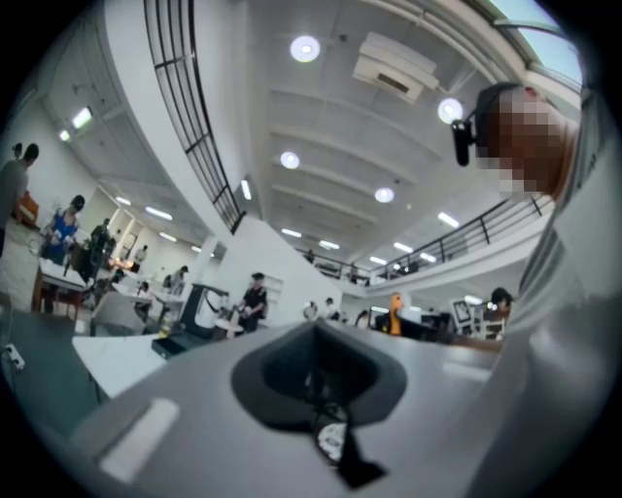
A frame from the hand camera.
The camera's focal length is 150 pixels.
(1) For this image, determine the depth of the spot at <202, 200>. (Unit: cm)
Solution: 248.1 centimeters.
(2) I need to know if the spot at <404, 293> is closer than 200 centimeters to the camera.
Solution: No.
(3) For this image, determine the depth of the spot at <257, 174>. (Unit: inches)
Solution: 176.8 inches.
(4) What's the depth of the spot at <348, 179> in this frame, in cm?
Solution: 533.2 centimeters.
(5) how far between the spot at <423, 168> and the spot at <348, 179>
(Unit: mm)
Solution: 2753 millimeters.
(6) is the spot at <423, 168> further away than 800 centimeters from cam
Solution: No.
